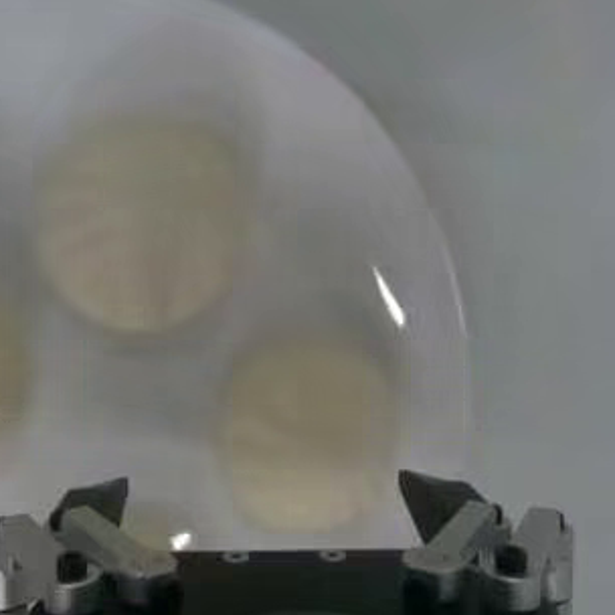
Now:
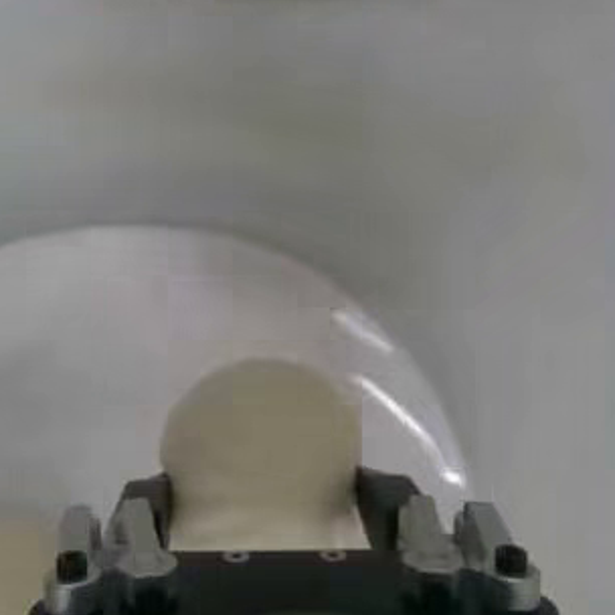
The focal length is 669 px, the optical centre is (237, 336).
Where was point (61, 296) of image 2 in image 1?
[41, 48]
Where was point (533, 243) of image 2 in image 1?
[547, 93]
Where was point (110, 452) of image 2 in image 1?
[79, 234]
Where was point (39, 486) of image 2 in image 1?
out of view
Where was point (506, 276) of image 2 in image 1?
[517, 122]
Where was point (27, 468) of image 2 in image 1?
out of view
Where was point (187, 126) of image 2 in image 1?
out of view
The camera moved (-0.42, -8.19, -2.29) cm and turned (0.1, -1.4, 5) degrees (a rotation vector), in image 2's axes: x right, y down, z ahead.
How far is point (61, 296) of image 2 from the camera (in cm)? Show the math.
Match in image 1: (41, 48)
Lens distortion: small
With the camera's turn undone = (41, 48) rotated by (-0.1, 1.4, -5) degrees = (35, 69)
Disparity in y = 69 − 296 = -227 px
Pixels from centre = 69 − 336 = -267 px
Depth = (focal length × move down − pixels from centre × move ahead) / disparity = (669 × (-8.19) − (-267) × (-2.29)) / (-227) = (-5479.11 − 611.43) / (-227) = -6090.54 / (-227) = 26.8 cm
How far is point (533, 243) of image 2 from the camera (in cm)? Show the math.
Match in image 1: (547, 93)
Lens distortion: small
With the camera's turn undone = (547, 93) rotated by (-0.1, 1.4, -5) degrees = (544, 64)
Disparity in y = 64 − 243 = -179 px
Pixels from centre = 64 − 336 = -272 px
Depth = (focal length × move down − pixels from centre × move ahead) / disparity = (669 × (-8.19) − (-272) × (-2.29)) / (-179) = (-5479.11 − 622.88) / (-179) = -6101.99 / (-179) = 34.1 cm
